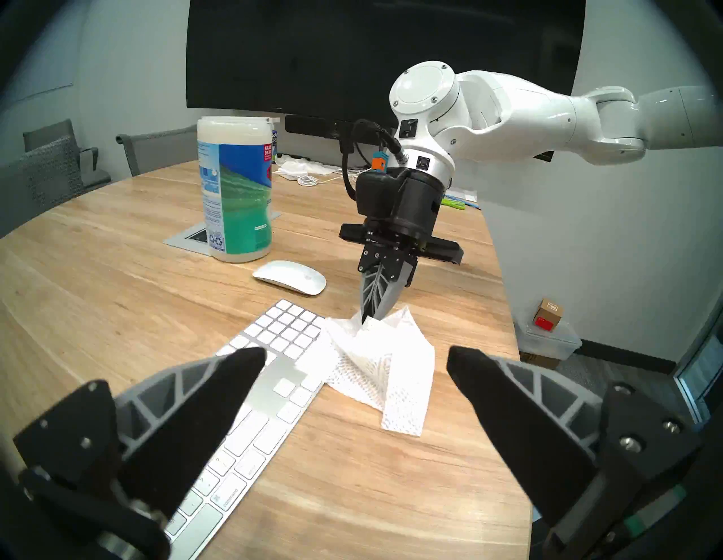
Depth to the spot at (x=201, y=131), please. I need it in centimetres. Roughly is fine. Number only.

34

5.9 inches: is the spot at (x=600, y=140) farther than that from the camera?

Yes.

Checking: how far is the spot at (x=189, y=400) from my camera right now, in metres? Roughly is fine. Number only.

0.07

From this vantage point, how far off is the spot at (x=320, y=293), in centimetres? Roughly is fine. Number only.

40

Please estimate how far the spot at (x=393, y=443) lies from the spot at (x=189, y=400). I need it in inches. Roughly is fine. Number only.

8

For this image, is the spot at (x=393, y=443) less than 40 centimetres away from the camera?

Yes.

